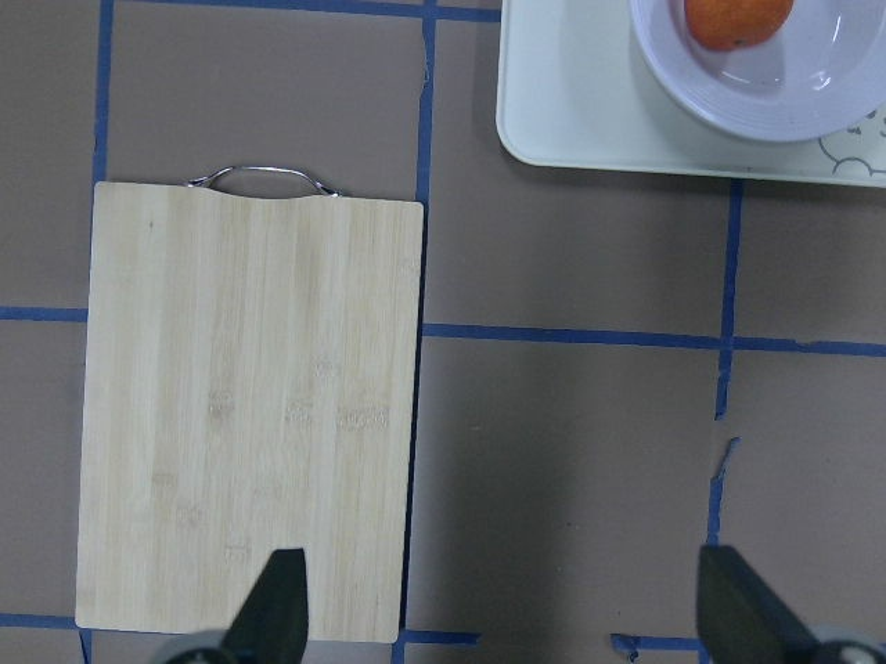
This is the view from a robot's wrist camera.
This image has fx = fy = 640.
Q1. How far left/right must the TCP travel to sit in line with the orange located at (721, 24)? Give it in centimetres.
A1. right 17.8 centimetres

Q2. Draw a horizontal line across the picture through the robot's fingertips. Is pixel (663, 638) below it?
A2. yes

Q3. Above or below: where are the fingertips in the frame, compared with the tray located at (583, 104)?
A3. below

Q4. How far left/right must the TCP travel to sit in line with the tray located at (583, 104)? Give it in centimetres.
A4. right 8.7 centimetres

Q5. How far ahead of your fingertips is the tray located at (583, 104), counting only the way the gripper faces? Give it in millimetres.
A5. 345 millimetres

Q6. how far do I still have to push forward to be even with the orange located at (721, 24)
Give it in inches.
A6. 12.5 inches

